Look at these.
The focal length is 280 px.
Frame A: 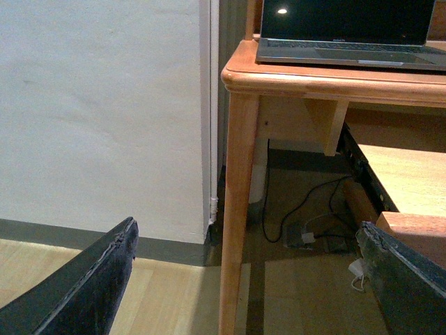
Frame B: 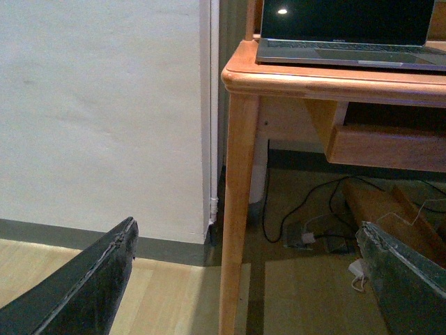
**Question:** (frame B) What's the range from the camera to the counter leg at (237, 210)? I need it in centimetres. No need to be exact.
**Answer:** 45 centimeters

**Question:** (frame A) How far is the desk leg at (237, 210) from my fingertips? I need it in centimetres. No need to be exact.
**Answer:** 35 centimeters

